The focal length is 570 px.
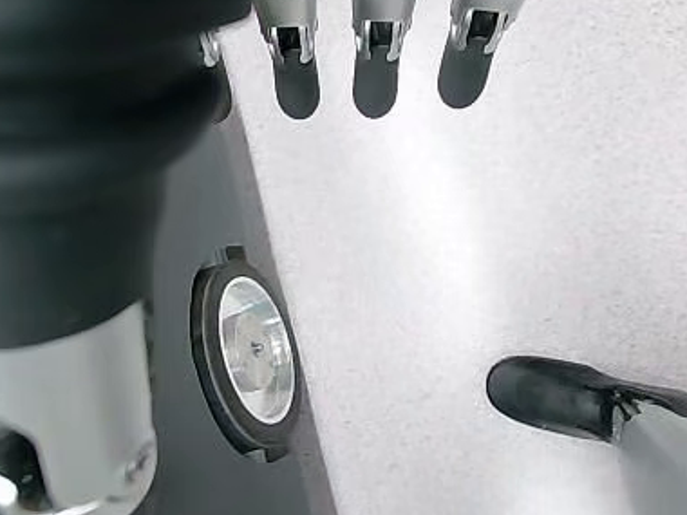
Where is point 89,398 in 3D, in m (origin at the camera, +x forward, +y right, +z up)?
(0.073, -0.033, -0.019)

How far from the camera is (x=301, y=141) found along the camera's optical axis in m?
0.667

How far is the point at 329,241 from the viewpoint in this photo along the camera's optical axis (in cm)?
64.2

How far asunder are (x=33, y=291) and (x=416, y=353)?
1.843ft

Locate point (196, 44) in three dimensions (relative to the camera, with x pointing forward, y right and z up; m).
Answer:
(0.063, -0.017, 0.024)

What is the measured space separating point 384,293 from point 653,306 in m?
0.250

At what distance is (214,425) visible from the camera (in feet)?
1.449

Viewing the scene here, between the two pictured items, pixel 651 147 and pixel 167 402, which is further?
pixel 651 147

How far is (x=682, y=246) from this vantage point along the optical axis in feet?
1.821

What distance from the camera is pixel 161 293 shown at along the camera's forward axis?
432 mm

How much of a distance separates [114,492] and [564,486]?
0.556 m

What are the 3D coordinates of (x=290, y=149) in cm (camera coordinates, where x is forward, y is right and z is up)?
(67.1, -6.4, 12.9)

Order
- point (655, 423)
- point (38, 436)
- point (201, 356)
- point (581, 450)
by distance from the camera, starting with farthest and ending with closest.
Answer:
1. point (581, 450)
2. point (201, 356)
3. point (655, 423)
4. point (38, 436)

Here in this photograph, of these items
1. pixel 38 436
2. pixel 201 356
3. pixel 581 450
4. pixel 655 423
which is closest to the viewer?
pixel 38 436

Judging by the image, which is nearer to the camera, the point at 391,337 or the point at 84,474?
the point at 84,474

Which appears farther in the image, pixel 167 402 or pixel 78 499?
pixel 167 402

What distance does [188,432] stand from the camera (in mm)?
407

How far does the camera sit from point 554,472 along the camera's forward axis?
0.559 m

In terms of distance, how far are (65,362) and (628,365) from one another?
0.574 meters

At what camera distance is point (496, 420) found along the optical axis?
57.6cm

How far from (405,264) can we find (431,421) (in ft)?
0.534

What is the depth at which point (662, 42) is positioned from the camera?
1.898ft
